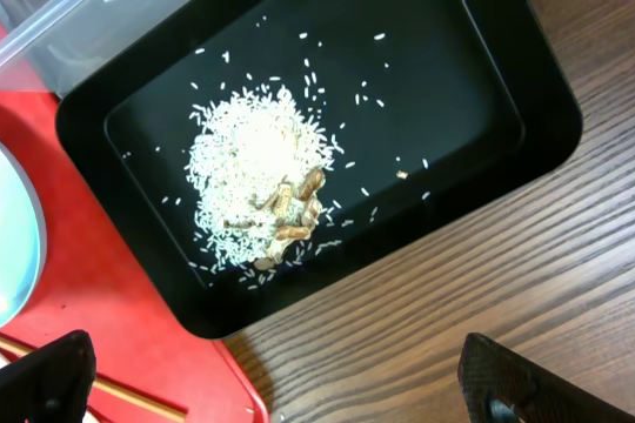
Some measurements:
How does the arm need to move the fingertips, in the gripper frame, to reach the black tray at column 480, row 113?
Options: left by 13.0 cm; up by 2.7 cm; forward by 17.7 cm | left by 13.0 cm; down by 2.7 cm; forward by 17.7 cm | right by 13.0 cm; down by 2.7 cm; forward by 17.7 cm | right by 13.0 cm; up by 2.7 cm; forward by 17.7 cm
Answer: right by 13.0 cm; up by 2.7 cm; forward by 17.7 cm
